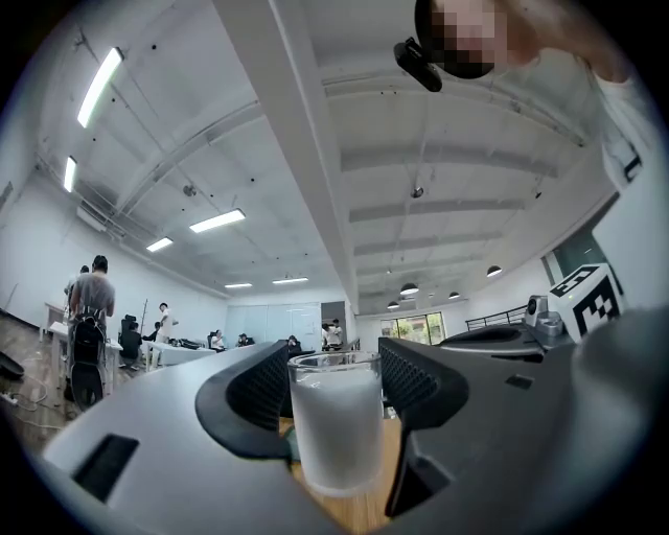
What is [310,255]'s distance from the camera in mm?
5326

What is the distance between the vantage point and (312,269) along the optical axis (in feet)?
20.405

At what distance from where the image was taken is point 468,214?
11.890 ft

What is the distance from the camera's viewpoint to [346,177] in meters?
2.737

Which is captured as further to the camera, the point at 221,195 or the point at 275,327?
the point at 275,327

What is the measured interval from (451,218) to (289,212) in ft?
14.475

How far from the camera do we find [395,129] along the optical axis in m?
1.861

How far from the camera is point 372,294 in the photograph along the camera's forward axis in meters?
7.748

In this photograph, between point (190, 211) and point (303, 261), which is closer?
point (190, 211)

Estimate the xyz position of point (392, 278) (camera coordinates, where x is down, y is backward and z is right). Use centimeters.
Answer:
(59.6, -678.4, 262.6)

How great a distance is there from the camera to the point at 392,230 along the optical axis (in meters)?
4.300

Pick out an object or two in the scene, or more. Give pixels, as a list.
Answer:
- cup (335, 422)

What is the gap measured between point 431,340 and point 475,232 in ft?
16.703

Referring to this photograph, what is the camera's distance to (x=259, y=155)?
6.925ft

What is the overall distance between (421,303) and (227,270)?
28.699ft

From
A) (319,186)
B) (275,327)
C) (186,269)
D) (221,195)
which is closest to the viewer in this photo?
(319,186)

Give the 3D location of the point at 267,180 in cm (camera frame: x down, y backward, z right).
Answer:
(-158.3, -260.4, -123.7)

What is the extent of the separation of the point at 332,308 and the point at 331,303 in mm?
204
